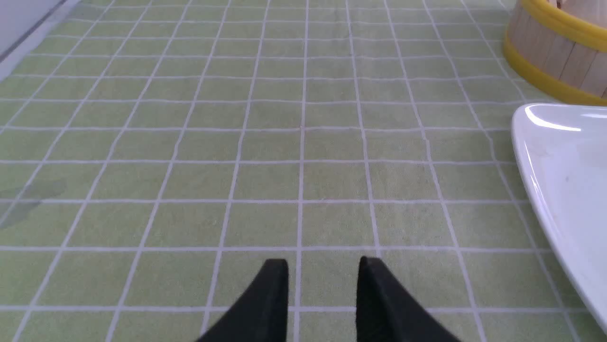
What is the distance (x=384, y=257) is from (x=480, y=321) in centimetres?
6.3

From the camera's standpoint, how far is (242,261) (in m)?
0.267

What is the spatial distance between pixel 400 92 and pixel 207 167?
19.5 cm

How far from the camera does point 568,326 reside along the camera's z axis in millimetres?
234

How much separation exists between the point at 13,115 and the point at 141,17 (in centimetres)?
21.5

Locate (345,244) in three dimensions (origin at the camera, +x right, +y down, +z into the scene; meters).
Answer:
(0.025, 0.044, 0.276)

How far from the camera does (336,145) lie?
34.9 cm

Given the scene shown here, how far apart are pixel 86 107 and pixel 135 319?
0.232 m

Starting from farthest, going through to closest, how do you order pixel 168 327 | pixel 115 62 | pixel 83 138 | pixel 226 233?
1. pixel 115 62
2. pixel 83 138
3. pixel 226 233
4. pixel 168 327

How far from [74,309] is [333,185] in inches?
7.13

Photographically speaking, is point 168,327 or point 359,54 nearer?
point 168,327

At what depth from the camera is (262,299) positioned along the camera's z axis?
0.296ft

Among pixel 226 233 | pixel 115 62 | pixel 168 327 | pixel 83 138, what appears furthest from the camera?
pixel 115 62

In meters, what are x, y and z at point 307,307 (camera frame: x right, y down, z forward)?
(0.001, 0.074, 0.244)

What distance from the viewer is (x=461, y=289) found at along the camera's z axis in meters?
0.251

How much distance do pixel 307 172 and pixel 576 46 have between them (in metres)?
0.253

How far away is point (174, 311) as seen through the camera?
0.243 meters

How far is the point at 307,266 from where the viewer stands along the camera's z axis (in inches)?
10.39

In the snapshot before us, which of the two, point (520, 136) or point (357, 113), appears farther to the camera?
point (357, 113)

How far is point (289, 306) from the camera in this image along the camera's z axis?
0.798 ft

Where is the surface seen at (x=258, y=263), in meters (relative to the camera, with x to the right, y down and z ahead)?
(-0.030, 0.054, 0.266)

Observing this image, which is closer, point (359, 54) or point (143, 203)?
point (143, 203)

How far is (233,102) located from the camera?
39.7 cm
